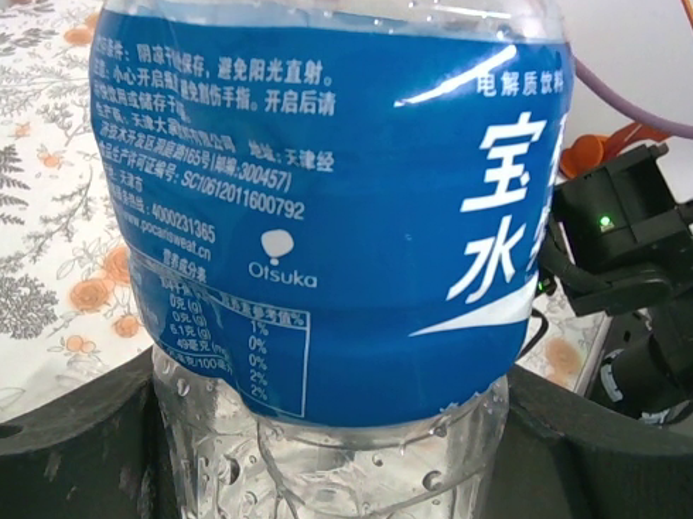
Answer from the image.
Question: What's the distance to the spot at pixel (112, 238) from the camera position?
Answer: 45.9 cm

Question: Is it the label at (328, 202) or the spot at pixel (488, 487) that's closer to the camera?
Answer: the label at (328, 202)

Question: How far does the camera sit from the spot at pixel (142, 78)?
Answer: 7.1 cm

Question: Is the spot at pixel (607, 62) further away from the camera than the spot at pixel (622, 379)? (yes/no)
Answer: yes

